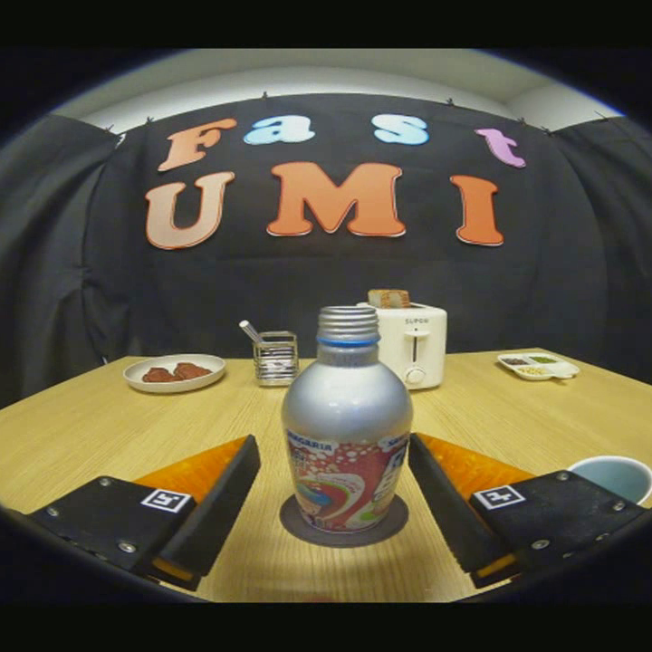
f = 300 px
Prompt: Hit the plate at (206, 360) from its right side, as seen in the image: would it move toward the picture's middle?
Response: no

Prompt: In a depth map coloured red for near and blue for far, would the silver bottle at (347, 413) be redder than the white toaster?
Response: yes

